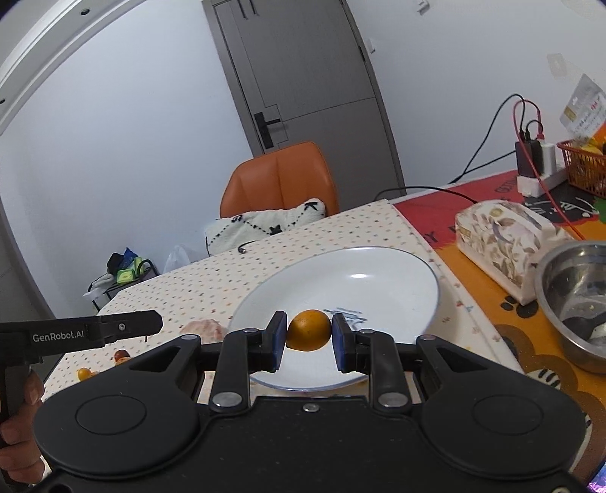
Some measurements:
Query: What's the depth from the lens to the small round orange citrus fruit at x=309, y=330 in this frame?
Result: 12.5 cm
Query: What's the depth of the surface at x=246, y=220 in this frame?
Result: 96.9 cm
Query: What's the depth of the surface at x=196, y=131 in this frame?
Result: 160.8 cm
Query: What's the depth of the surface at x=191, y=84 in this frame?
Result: 147.9 cm
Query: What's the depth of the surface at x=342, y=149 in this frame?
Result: 173.0 cm
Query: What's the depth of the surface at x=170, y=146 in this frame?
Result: 162.5 cm
